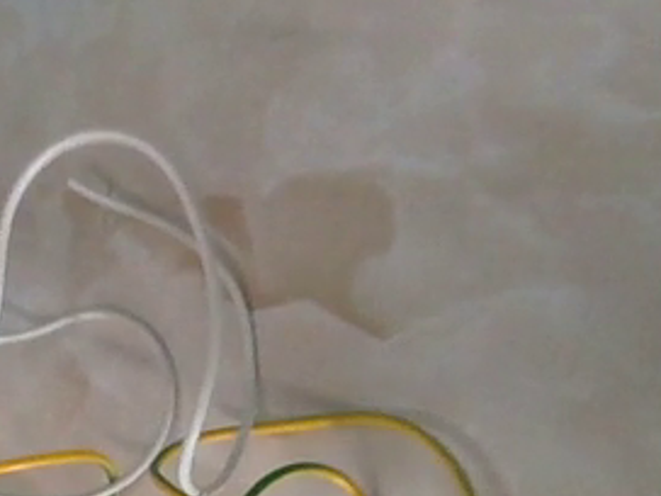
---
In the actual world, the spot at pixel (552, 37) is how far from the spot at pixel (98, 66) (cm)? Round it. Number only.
10

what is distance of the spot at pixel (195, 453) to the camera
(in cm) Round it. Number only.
18

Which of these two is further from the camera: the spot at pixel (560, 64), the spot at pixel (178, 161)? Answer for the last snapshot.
spot at pixel (178, 161)

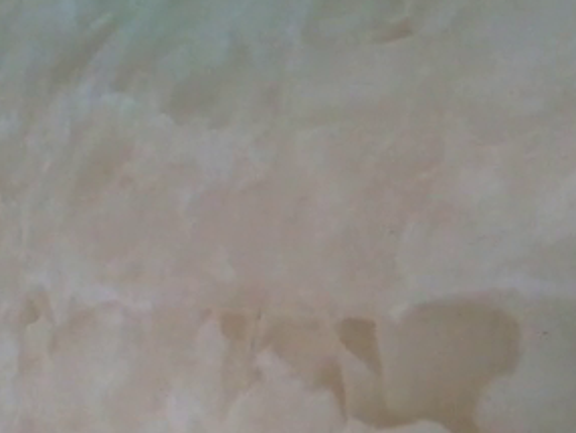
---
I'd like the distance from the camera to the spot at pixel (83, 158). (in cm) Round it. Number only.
26

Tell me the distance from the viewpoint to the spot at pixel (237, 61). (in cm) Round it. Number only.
22

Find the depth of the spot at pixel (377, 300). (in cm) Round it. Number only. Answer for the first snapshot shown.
17

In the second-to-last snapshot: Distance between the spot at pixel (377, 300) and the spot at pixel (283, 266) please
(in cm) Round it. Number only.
2

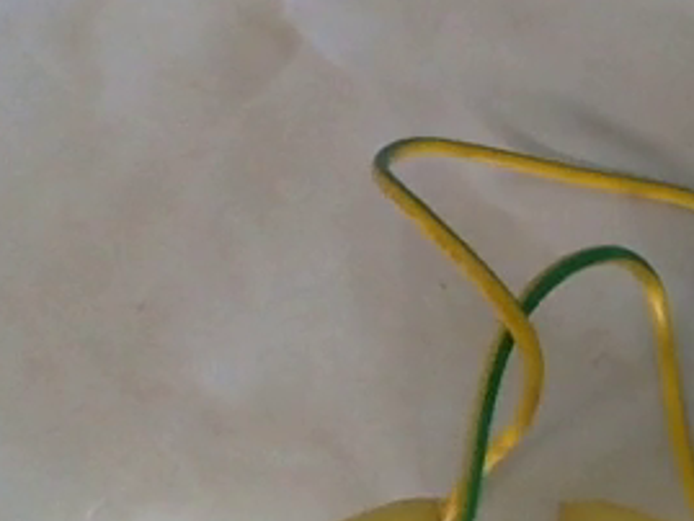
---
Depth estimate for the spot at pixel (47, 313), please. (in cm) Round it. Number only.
14

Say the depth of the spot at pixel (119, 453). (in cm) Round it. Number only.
13

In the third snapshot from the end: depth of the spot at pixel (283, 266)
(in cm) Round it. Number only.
17

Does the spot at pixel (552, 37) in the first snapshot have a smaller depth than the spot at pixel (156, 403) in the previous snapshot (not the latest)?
yes

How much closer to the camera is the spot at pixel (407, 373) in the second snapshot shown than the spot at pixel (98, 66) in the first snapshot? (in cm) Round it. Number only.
5

